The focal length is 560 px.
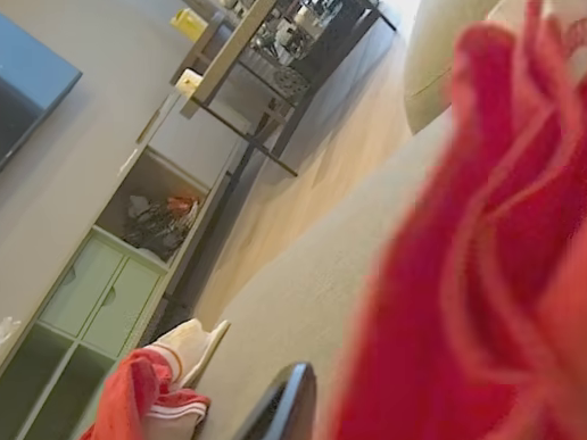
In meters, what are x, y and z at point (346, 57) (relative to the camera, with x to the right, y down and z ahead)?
(0.234, -0.692, 2.498)

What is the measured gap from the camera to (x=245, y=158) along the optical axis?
2.98 meters

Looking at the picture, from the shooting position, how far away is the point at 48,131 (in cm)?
256.2

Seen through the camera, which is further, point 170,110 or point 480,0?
point 170,110

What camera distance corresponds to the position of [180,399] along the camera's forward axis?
40.7cm

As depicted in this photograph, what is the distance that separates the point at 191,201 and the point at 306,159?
650 millimetres

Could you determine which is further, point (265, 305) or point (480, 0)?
point (480, 0)

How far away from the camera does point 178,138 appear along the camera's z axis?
8.223ft

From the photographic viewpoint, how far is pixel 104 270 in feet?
7.17

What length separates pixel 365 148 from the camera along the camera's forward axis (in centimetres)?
163.4

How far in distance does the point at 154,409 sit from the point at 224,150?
7.393 feet

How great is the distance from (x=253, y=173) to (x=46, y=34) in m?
1.03

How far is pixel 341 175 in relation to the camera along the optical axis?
1.68 metres

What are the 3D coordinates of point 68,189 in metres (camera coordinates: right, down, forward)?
(-0.873, -0.113, 2.495)

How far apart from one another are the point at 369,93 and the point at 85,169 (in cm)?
128.7

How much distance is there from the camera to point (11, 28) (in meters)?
2.65

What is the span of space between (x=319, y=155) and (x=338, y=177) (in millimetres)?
326

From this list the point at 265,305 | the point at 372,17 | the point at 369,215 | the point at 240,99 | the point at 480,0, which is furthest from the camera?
the point at 240,99

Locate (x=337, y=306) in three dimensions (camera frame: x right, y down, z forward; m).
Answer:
(0.025, 0.048, 0.318)

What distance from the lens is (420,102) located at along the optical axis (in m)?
0.58

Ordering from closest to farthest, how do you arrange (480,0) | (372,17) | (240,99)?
1. (480,0)
2. (372,17)
3. (240,99)

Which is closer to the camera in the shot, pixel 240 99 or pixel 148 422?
pixel 148 422

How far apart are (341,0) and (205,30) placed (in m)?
0.64
